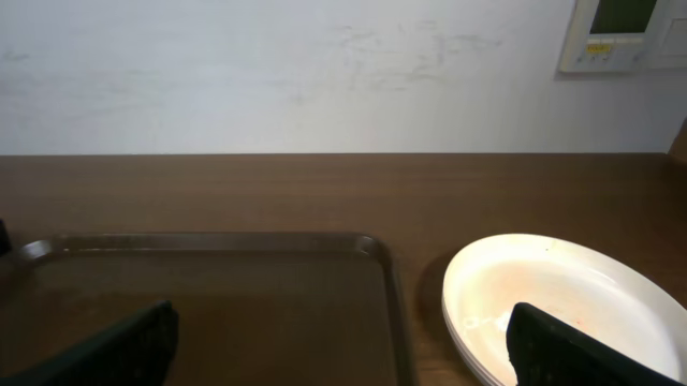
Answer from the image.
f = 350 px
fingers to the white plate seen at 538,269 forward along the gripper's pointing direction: 7.9 in.
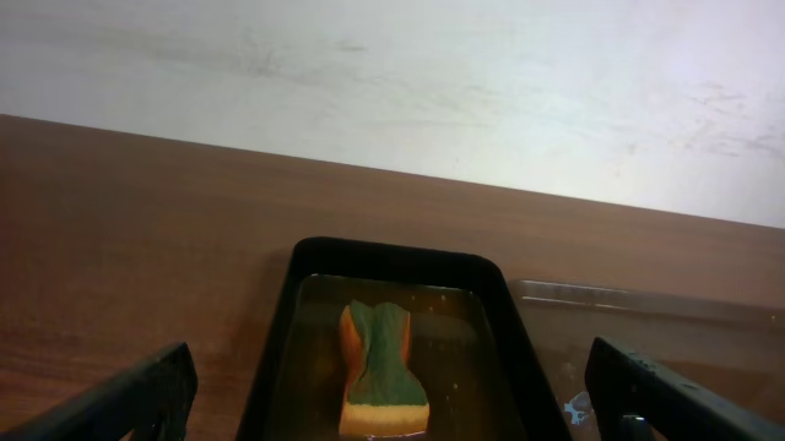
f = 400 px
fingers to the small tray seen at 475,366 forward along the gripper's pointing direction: 6.3 in.
